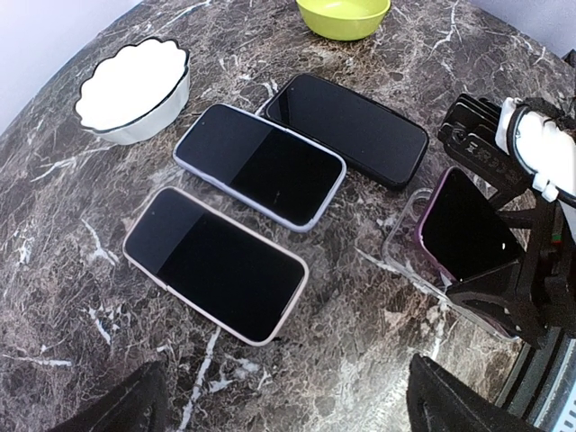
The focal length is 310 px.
**Question:** Suppose a hand presses on the camera-view left side of the glossy black phone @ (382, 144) and shoves it sideways; will the glossy black phone go toward the gripper or away from the gripper?
**Answer:** away from the gripper

**Question:** Pulling the glossy black phone to centre it in the picture: is the leading edge its right or left side?
**Answer:** left

